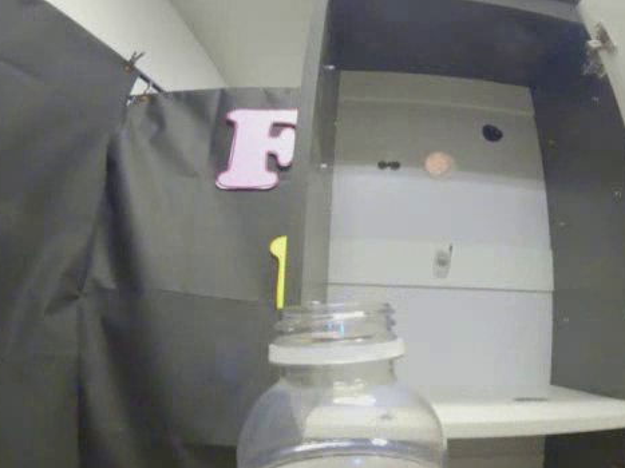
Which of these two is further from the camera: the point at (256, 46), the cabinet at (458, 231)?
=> The point at (256, 46)
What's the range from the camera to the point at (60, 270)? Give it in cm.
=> 106 cm
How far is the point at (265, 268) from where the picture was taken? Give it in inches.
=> 47 in
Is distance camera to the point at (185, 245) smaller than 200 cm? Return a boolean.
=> True
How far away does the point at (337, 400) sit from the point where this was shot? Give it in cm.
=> 10 cm
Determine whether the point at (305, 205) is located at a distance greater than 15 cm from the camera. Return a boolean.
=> True
